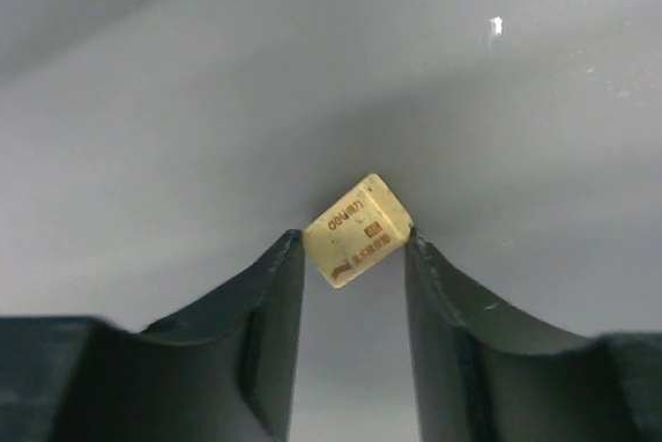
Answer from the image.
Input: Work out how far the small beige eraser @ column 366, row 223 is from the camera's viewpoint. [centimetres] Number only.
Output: 13.6
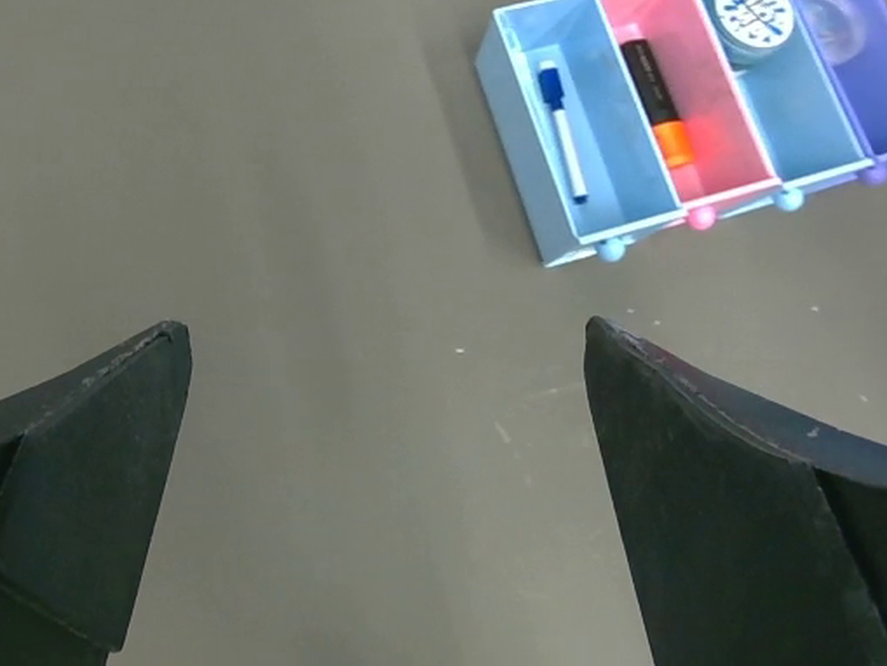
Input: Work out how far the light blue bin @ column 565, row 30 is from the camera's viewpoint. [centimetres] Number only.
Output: 50.4
